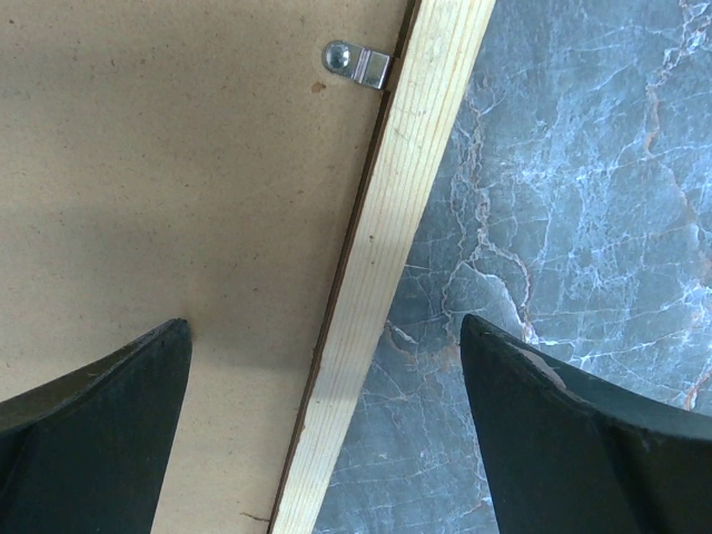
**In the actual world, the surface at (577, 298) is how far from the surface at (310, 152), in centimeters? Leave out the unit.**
9.6

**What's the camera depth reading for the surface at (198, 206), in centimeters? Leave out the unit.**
13.0

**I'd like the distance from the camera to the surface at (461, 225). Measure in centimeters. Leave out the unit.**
14.3

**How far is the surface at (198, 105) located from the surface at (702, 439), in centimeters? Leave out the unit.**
11.7

